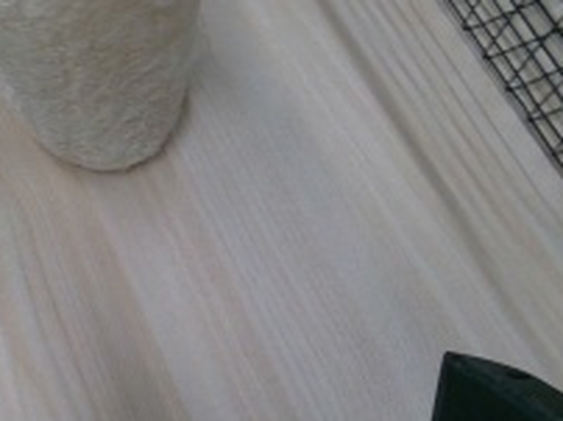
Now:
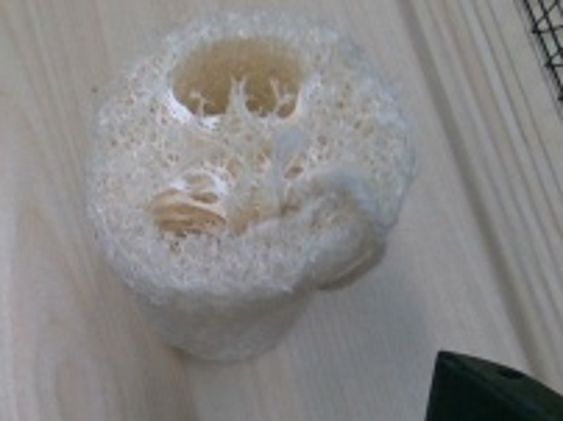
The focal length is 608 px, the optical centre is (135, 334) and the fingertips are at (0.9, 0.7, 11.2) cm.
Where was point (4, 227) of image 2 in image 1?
out of view
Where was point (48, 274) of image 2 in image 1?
out of view
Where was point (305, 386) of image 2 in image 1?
[200, 185]
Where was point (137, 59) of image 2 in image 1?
out of view
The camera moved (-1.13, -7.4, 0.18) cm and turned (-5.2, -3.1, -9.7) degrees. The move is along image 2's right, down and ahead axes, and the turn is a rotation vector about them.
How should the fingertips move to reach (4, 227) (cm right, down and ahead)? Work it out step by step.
Match in image 1: out of view, so can't triangulate
Estimated depth ≈ 19.5 cm
Right of the camera = (x − centre x) × depth ÷ focal length = (4 − 135) × 19.5 ÷ 608 = -4.2 cm
Down from the camera = (y − centre y) × depth ÷ focal length = (227 − 334) × 19.5 ÷ 608 = -3.4 cm
From the fingertips = (right, down, depth) − fingertips = (-4.2, -3.4, 19.5) − (0.9, 0.7, 11.2) = (-5.1, -4.1, 8.3) cm
Would closing now pinch that exact spot? no
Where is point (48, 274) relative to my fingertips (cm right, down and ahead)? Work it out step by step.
Match in image 1: out of view, so can't triangulate
Estimated depth ≈ 19.2 cm
Right of the camera = (x − centre x) × depth ÷ focal length = (48 − 135) × 19.2 ÷ 608 = -2.7 cm
Down from the camera = (y − centre y) × depth ÷ focal length = (274 − 334) × 19.2 ÷ 608 = -1.9 cm
From the fingertips = (right, down, depth) − fingertips = (-2.7, -1.9, 19.2) − (0.9, 0.7, 11.2) = (-3.6, -2.6, 8.0) cm
Would closing now pinch that exact spot? no
